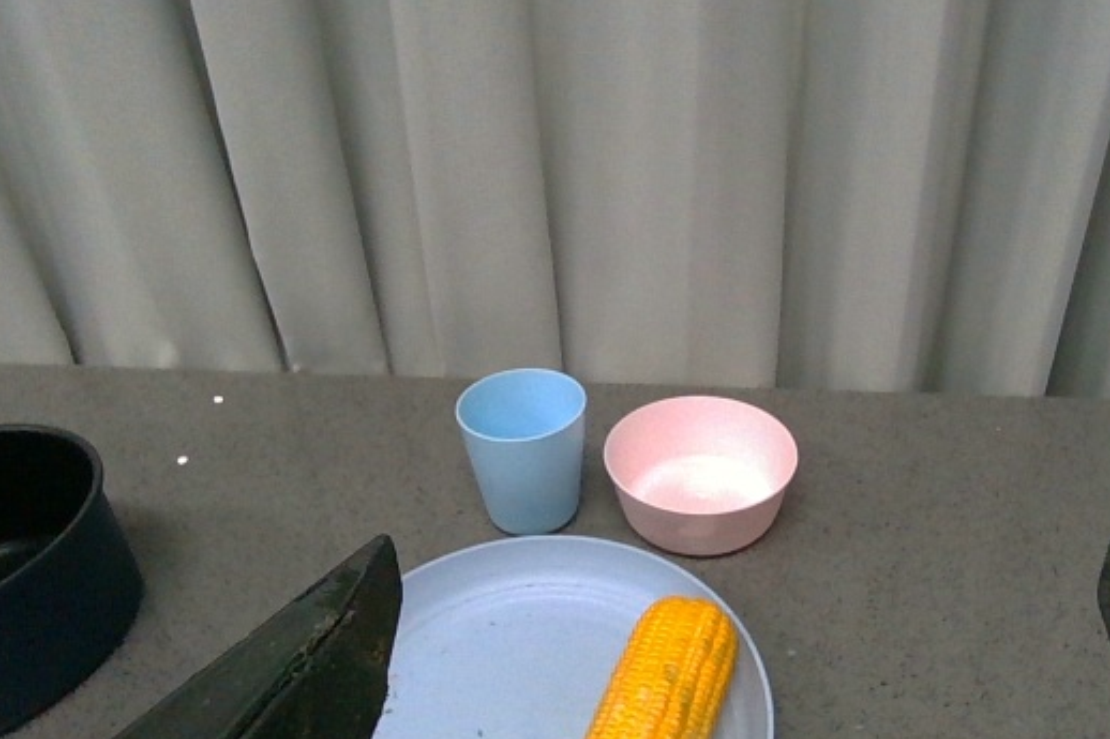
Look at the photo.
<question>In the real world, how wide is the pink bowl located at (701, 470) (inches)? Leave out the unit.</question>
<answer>4.5</answer>
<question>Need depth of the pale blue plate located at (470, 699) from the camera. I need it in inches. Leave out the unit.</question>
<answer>16.7</answer>
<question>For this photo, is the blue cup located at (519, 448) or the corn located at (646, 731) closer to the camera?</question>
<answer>corn</answer>
